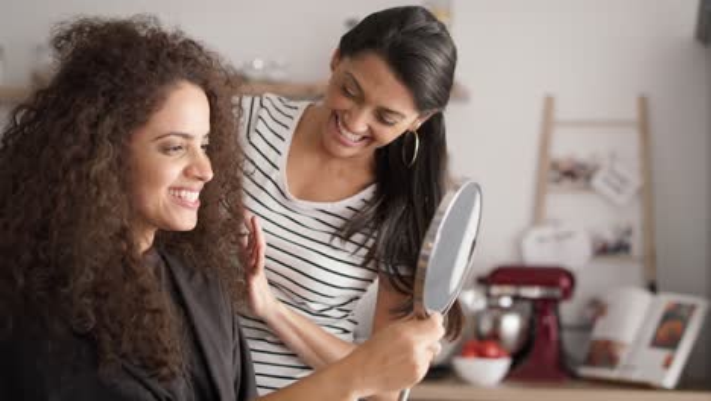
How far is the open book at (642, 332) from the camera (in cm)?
304.5
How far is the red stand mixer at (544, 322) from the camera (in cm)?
309.0
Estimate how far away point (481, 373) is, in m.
2.94
